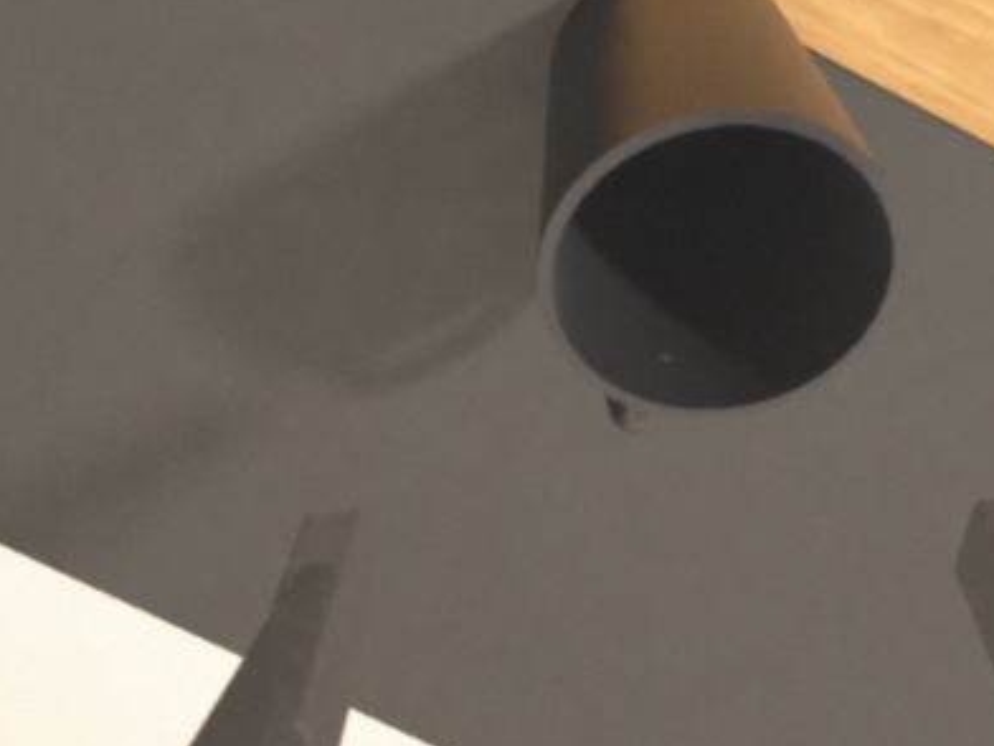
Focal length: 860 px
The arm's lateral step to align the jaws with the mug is 2.2 centimeters to the right.
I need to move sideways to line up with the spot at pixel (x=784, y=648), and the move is 8.2 centimeters to the right.
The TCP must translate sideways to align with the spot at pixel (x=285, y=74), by 10.7 centimeters to the left.
